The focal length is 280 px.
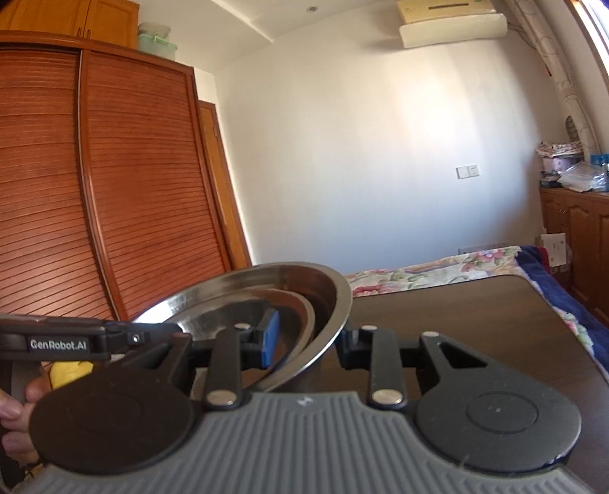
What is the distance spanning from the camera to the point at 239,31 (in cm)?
177.2

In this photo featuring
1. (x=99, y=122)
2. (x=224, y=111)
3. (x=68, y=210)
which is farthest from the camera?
(x=224, y=111)

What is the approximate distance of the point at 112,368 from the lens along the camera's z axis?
0.061 meters

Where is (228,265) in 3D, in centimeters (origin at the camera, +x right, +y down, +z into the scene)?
(-42.8, 8.2, 148.7)

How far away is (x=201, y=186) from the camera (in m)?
1.391

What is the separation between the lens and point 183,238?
4.049ft

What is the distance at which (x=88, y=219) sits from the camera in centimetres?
80.2

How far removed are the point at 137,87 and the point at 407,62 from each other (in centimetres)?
186.2

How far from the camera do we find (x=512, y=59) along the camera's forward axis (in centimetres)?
134.5

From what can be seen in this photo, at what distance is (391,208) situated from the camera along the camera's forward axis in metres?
2.048

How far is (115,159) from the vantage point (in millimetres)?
909

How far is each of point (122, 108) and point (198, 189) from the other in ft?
1.951

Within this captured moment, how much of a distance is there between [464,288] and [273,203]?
2.141 meters

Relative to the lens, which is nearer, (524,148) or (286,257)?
(524,148)

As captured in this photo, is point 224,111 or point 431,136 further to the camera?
point 224,111

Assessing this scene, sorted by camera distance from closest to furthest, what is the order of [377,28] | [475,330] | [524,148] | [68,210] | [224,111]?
1. [475,330]
2. [68,210]
3. [524,148]
4. [377,28]
5. [224,111]

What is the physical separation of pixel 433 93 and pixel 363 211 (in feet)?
3.586

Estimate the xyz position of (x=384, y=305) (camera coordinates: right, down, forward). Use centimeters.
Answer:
(11.8, 8.5, 41.7)

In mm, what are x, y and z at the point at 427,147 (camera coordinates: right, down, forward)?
(879, -752, 1838)

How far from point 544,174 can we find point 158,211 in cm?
244.7

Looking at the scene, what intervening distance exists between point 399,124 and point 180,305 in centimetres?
209.5

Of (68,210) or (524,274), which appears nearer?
(68,210)

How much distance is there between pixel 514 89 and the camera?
142.7cm
